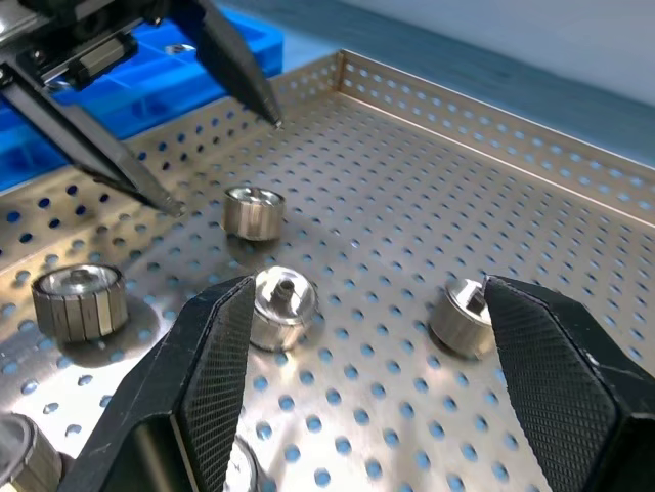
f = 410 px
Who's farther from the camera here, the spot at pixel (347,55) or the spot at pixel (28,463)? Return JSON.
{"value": "spot at pixel (347,55)"}

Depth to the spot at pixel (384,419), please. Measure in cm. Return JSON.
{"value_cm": 17.5}

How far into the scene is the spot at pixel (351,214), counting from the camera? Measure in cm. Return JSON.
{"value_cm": 26.4}

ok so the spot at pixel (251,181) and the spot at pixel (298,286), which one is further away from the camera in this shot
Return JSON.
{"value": "spot at pixel (251,181)"}

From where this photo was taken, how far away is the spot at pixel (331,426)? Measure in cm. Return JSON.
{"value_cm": 17.0}

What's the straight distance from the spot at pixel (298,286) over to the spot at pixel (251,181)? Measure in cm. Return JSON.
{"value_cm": 11.1}

